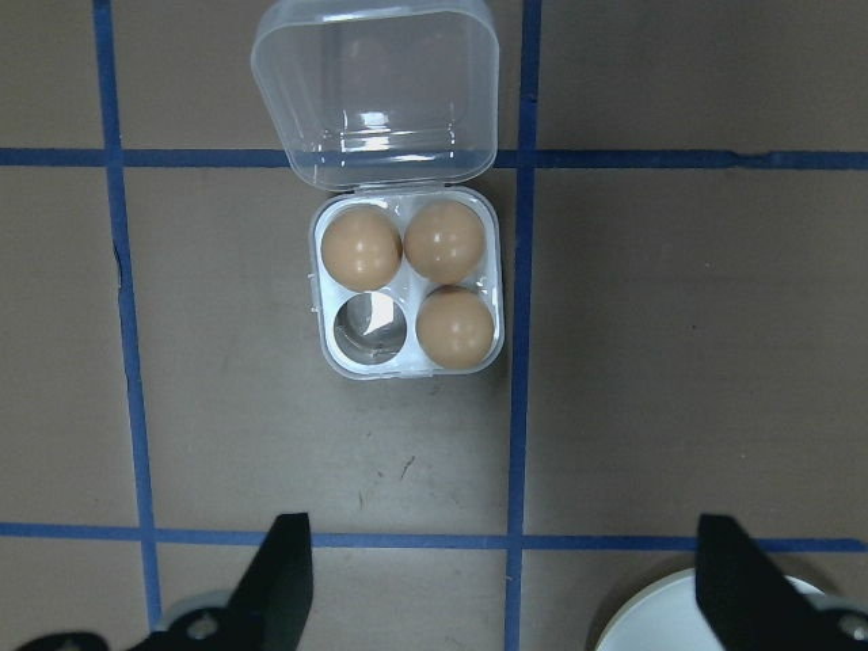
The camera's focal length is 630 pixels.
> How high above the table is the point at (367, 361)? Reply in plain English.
It's 2.8 centimeters up.
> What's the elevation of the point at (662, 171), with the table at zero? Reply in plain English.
Its height is 0.0 centimeters.
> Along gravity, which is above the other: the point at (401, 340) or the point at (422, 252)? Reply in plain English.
It's the point at (422, 252).
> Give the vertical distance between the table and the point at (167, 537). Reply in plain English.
It's 0.0 centimeters up.
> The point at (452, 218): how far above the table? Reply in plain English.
Its height is 5.0 centimeters.
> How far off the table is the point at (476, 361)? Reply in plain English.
It's 5.4 centimeters up.
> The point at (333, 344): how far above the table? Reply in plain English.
Its height is 3.2 centimeters.
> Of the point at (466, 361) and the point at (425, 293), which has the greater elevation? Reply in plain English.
It's the point at (466, 361).
